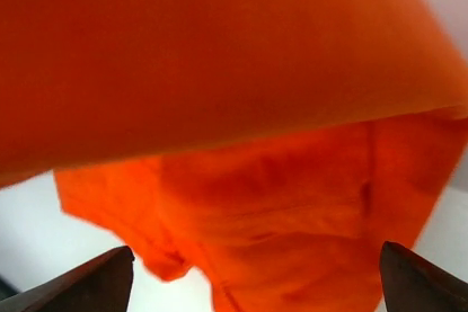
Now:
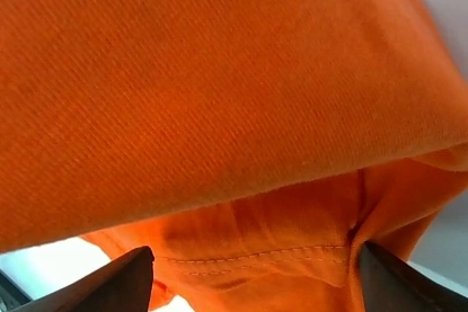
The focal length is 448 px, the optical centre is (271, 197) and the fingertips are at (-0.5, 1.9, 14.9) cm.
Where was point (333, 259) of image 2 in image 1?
[350, 213]
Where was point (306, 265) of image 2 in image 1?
[325, 219]
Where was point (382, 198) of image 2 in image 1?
[392, 157]
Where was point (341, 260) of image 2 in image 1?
[356, 213]
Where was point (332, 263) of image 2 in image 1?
[348, 216]
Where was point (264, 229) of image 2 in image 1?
[289, 187]
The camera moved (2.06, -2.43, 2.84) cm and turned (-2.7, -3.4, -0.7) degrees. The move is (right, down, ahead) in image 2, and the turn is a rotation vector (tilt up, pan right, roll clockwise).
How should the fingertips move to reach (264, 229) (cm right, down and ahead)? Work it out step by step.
Same point in image 1: (289, 187)
Lens distortion: small
With the camera's turn undone = (289, 187) rotated by (2.7, 3.4, 0.7) degrees = (316, 166)
Shift in y = 166 - 229 = -63 px
Pixels from centre = 166 - 197 = -31 px
Depth = (focal length * move down - pixels from centre * move ahead) / shift = (448 * (-2.43) - (-31) * 2.84) / (-63) = (-1088.64 - (-88.04)) / (-63) = -1000.6 / (-63) = 15.9 cm
Right of the camera = (x - centre x) * depth / focal length = (264 - 271) * 15.9 / 448 = -0.2 cm
Down from the camera = (y - centre y) * depth / focal length = (229 - 197) * 15.9 / 448 = 1.1 cm
From the fingertips = (right, down, depth) - fingertips = (-0.2, 1.1, 15.9) - (-0.5, 1.9, 14.9) = (0.3, -0.8, 1.0) cm
Between the fingers? maybe
